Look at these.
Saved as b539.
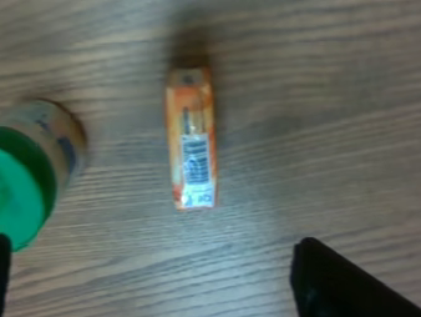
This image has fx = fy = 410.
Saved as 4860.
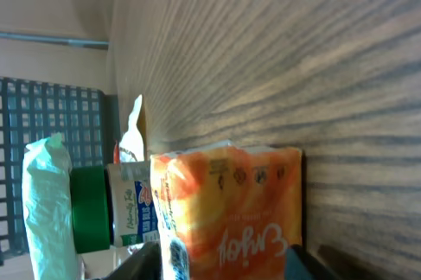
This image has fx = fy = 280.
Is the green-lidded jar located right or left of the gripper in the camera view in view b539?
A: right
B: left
B

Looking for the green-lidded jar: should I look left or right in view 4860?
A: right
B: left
B

